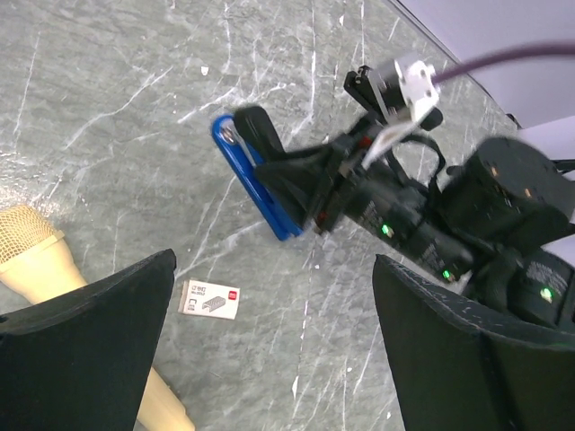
**Which way is the tan wooden stick at (27, 256) from the gripper, left or right?**
left

**Left of the end effector or right of it, where's the little box at (209, 300)?**
left

**Along the direction of approach, how far does the little box at (209, 300) lie ahead of the tips, in millimetres?**
69 mm

**What's the distance to the tan wooden stick at (27, 256) from the camera position, in millimetres?**
228 mm

